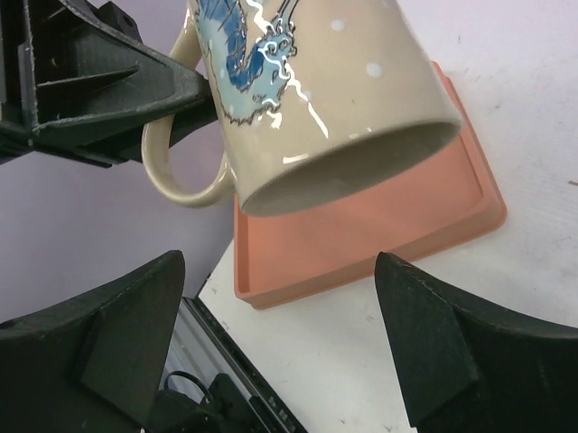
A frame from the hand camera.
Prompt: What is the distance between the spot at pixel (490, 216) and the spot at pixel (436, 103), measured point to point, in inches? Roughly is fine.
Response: 10

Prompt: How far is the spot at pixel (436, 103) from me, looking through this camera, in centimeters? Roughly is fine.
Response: 11

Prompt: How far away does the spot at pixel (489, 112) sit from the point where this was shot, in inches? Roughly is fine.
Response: 16

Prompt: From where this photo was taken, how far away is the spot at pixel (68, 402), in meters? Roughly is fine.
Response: 0.07

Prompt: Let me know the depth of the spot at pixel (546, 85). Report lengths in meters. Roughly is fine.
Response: 0.37

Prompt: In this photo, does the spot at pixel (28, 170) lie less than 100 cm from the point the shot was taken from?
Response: yep

